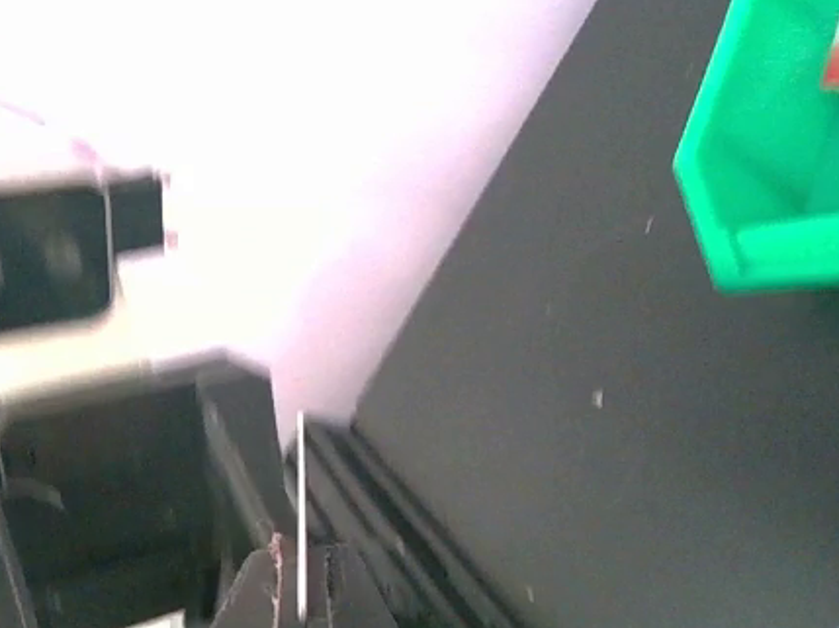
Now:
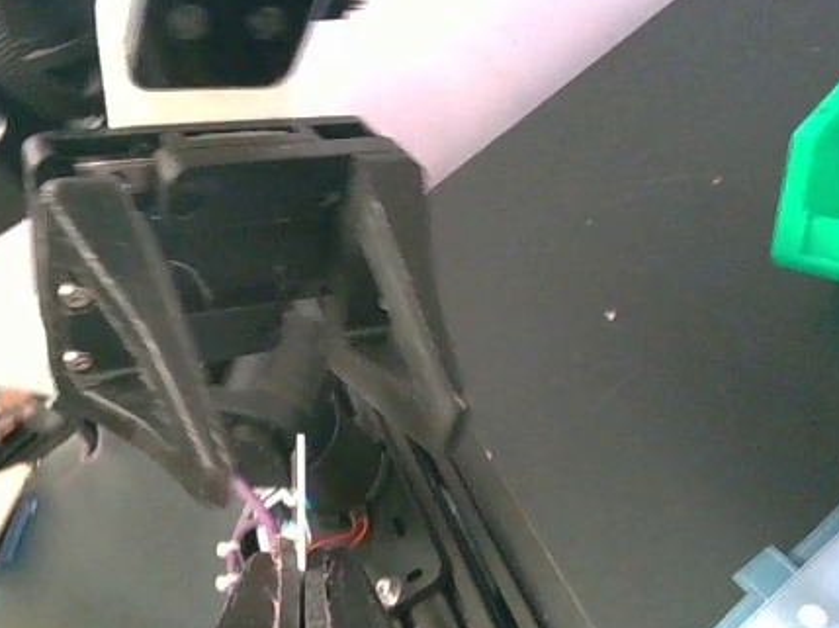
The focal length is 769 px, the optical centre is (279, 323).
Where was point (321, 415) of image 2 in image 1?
hidden
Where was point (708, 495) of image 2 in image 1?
[766, 568]
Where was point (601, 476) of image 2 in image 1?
[649, 582]
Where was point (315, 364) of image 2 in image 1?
hidden
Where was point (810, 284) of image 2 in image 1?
[777, 296]
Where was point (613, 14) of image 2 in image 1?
[509, 109]
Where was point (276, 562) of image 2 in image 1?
on the gripper
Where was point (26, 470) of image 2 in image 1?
out of view
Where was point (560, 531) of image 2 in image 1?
out of view
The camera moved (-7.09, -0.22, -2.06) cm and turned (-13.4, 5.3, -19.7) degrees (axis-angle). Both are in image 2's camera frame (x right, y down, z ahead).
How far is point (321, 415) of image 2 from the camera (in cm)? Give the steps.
Same point in image 1: hidden, so can't triangulate
Depth by eye ~ 43.2 cm
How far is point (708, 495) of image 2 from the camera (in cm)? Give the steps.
Same point in image 1: (766, 568)
Lens distortion: small
With the camera's turn undone = (766, 568) rotated by (13.4, -5.3, 19.7) degrees = (577, 497)
Parallax in x = 577 - 708 = -131 px
Pixels from centre = 577 - 279 = 298 px
Depth = (focal length * move right - pixels from centre * move ahead) / parallax = (769 * (-7.09) - 298 * (-2.06)) / (-131) = (-5452.21 - (-613.88)) / (-131) = -4838.33 / (-131) = 36.9 cm
